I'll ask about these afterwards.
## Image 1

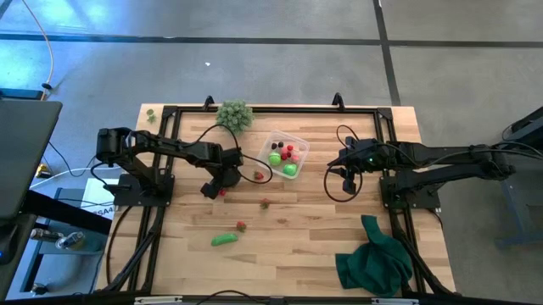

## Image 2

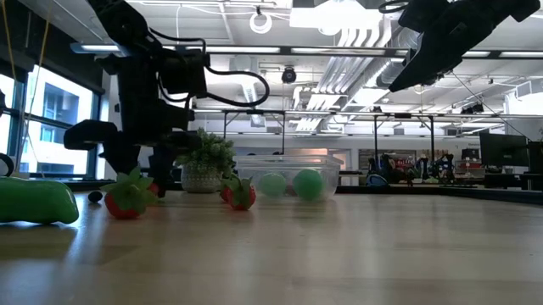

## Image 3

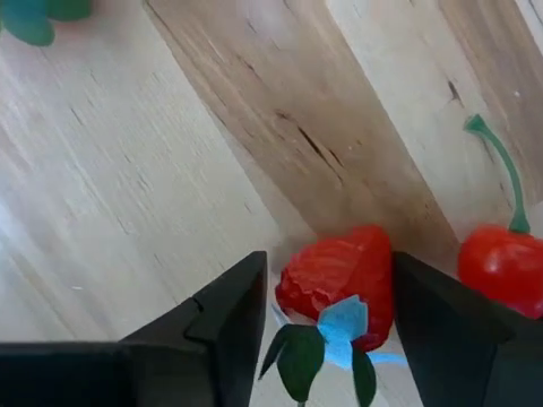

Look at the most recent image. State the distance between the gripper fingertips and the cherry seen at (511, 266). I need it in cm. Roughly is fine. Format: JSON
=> {"estimate_cm": 5}
